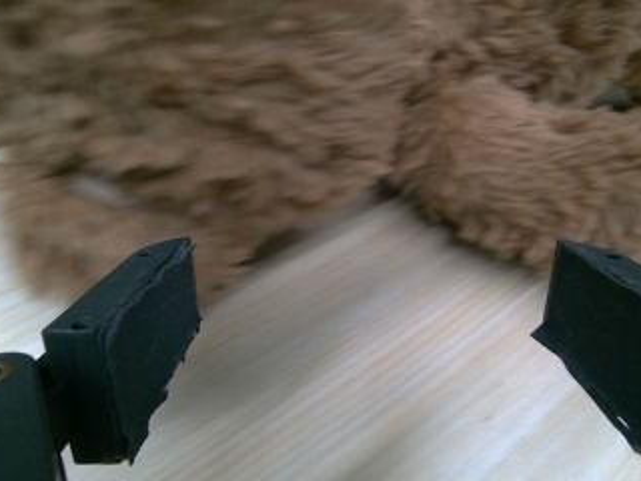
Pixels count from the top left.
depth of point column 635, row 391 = 7 cm
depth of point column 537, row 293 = 16 cm
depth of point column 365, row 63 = 13 cm
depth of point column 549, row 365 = 14 cm
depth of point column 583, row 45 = 15 cm
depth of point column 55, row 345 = 6 cm
